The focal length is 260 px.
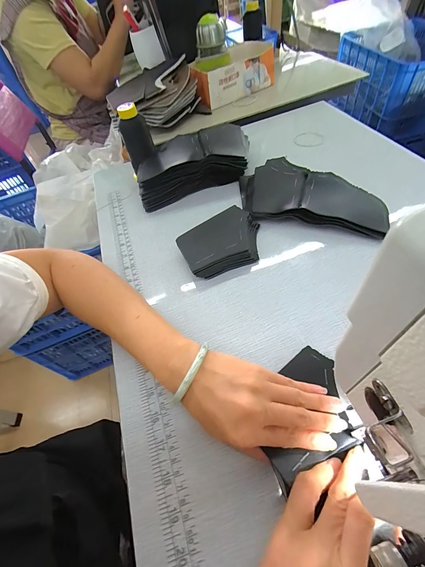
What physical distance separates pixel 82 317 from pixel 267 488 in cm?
24.5

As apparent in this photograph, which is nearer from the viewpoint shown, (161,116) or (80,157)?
(161,116)

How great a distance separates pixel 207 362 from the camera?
9.29 inches

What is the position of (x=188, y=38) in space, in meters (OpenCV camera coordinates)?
(-0.067, -0.697, 0.740)

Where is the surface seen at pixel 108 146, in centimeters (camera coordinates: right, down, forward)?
(-30.6, -40.2, 76.1)

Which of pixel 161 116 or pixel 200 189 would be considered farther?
pixel 161 116

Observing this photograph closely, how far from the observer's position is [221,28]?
522mm

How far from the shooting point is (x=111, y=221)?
0.447 metres

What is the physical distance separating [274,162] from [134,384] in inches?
15.35

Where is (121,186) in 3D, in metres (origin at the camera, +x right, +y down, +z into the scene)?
(-0.174, -0.186, 0.499)

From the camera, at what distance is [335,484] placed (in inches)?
7.65

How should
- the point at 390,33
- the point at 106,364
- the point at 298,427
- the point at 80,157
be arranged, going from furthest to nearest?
the point at 390,33 → the point at 106,364 → the point at 80,157 → the point at 298,427

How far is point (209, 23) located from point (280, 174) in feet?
1.249

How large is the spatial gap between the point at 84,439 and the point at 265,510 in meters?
0.312

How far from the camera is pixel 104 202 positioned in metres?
0.483

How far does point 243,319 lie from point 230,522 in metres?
0.180

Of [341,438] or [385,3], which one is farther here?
[385,3]

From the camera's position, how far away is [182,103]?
0.541 metres

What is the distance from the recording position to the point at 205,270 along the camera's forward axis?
0.335 meters

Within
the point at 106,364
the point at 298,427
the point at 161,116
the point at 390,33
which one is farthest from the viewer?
the point at 390,33

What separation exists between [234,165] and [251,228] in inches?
4.99

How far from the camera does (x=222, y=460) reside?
0.765 ft

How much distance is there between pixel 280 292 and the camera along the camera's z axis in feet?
1.065
